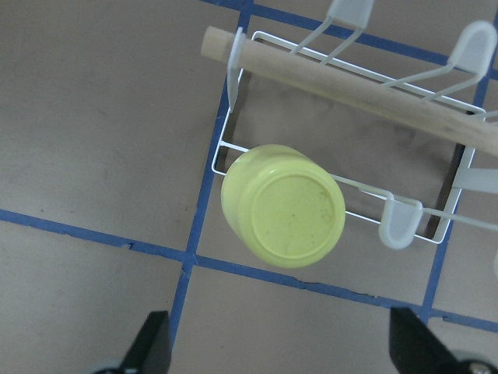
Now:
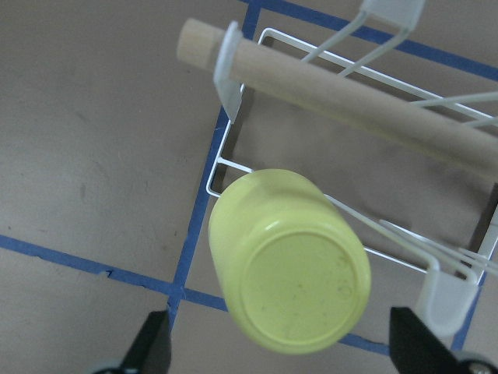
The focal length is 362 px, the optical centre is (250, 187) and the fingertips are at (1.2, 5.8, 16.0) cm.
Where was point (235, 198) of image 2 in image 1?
[241, 164]
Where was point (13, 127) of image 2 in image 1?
[43, 123]
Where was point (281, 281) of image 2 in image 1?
[280, 212]
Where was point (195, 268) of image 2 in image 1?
[204, 237]
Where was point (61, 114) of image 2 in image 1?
[84, 111]
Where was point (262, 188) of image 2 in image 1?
[262, 154]
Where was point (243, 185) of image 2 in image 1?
[246, 155]
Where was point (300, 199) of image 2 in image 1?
[291, 156]
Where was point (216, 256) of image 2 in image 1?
[228, 208]
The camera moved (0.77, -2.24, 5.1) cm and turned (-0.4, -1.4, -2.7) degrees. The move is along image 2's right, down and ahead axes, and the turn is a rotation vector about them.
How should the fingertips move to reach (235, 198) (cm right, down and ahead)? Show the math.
Match in image 1: (241, 164)
Lens distortion: small
Corrected for the turn = (241, 164) rotated by (0.4, 1.4, 2.7) degrees = (251, 161)
Parallax in y = 161 − 198 = -37 px
Pixels from centre = 161 − 187 = -26 px
Depth = (focal length × move down − pixels from centre × move ahead) ÷ parallax = (362 × (-2.24) − (-26) × 5.1) ÷ (-37) = (-810.88 − (-132.6)) ÷ (-37) = -678.28 ÷ (-37) = 18.3 cm
Right of the camera = (x − centre x) × depth ÷ focal length = (235 − 250) × 18.3 ÷ 362 = -0.8 cm
Down from the camera = (y − centre y) × depth ÷ focal length = (198 − 187) × 18.3 ÷ 362 = 0.6 cm
Offset = (right, down, depth) − fingertips = (-0.8, 0.6, 18.3) − (1.2, 5.8, 16.0) = (-2.0, -5.2, 2.3) cm
Between the fingers? no
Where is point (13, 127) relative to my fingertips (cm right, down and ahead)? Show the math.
Match in image 1: (43, 123)
Lens distortion: small
Corrected for the turn = (43, 123) rotated by (0.4, 1.4, 2.7) degrees = (58, 112)
Parallax in x = 58 − 13 = 45 px
Pixels from centre = 58 − 250 = -192 px
Depth = (focal length × move right − pixels from centre × move ahead) ÷ parallax = (362 × 0.77 − (-192) × 5.1) ÷ 45 = (278.74 − (-979.2)) ÷ 45 = 1257.94 ÷ 45 = 28.0 cm
Right of the camera = (x − centre x) × depth ÷ focal length = (13 − 250) × 28.0 ÷ 362 = -18.3 cm
Down from the camera = (y − centre y) × depth ÷ focal length = (127 − 187) × 28.0 ÷ 362 = -4.6 cm
Offset = (right, down, depth) − fingertips = (-18.3, -4.6, 28.0) − (1.2, 5.8, 16.0) = (-19.5, -10.4, 12.0) cm
Between the fingers? no
